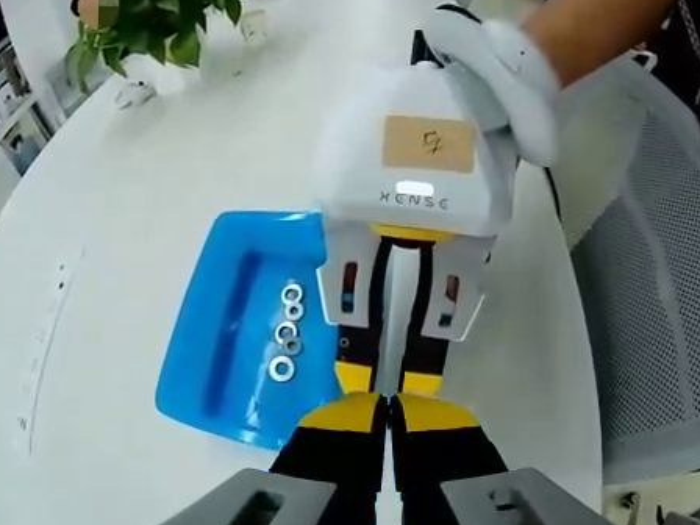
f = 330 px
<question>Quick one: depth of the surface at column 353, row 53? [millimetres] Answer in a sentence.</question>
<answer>From the viewpoint of this photo, the surface at column 353, row 53 is 528 mm away.</answer>
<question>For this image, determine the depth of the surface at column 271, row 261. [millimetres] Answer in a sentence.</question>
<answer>The depth of the surface at column 271, row 261 is 291 mm.</answer>
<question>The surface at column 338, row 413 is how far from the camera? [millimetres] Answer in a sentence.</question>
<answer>The surface at column 338, row 413 is at a depth of 94 mm.</answer>
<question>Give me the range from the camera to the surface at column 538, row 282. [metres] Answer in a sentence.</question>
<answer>The camera sees the surface at column 538, row 282 at a depth of 0.249 m.</answer>
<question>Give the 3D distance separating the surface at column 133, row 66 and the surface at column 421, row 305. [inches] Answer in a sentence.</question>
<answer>The surface at column 133, row 66 and the surface at column 421, row 305 sit about 28.1 in from each other.</answer>
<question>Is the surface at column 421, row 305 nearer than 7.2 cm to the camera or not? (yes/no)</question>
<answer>no</answer>
